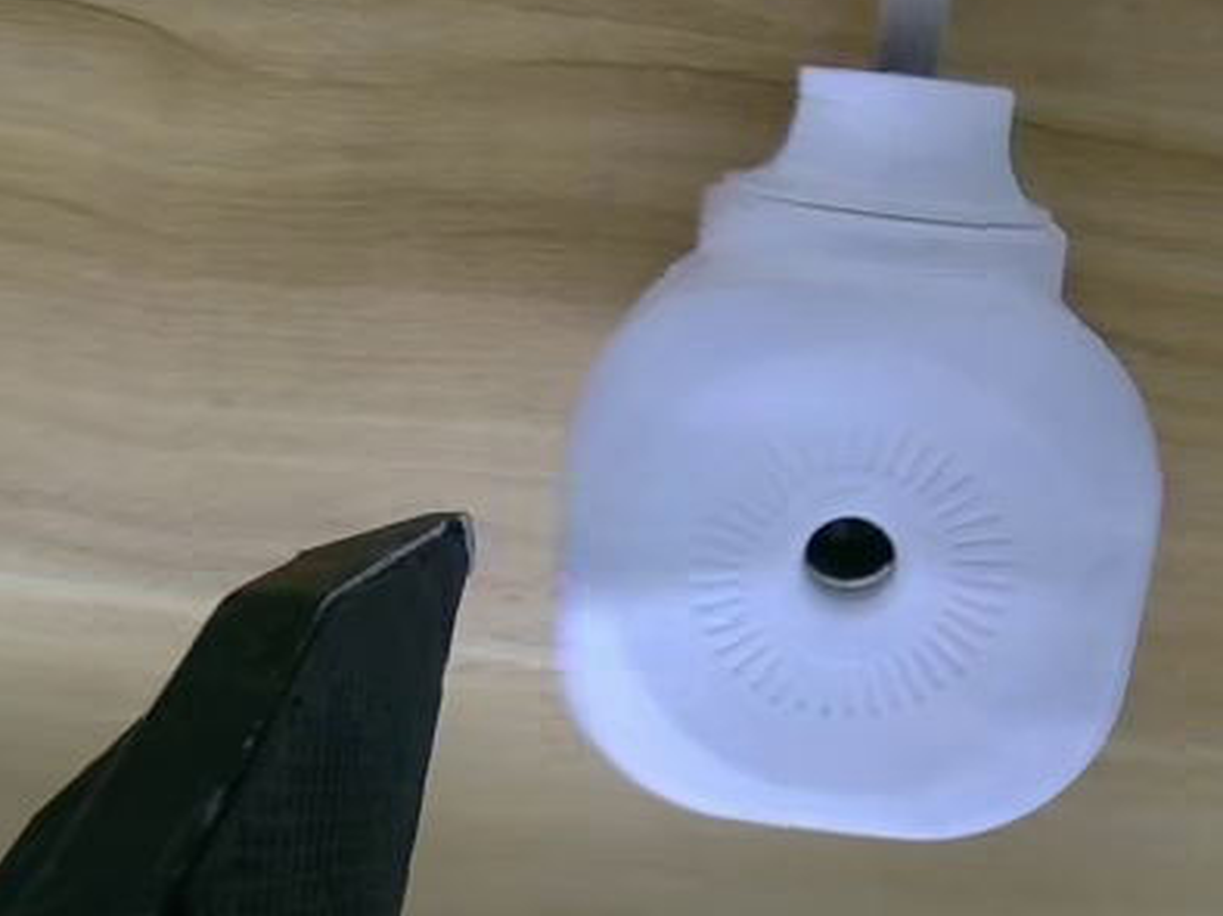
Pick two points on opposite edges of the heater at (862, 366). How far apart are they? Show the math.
Actual size ≈ 4.8 cm
Edge pixels: (606, 349), (1132, 384)
Size in pixels = sqrt((1132 - 606)^2 + (384 - 349)^2) = 527 px
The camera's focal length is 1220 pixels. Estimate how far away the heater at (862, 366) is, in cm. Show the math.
Distance = focal length * actual size / size in pixels = 1220 * 4.8 / 527 = 11.1 cm
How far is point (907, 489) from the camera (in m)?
0.11
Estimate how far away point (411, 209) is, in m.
0.15
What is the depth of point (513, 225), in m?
0.15
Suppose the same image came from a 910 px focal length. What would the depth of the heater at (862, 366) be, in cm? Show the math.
Distance = focal length * actual size / size in pixels = 910 * 4.8 / 527 = 8.3 cm
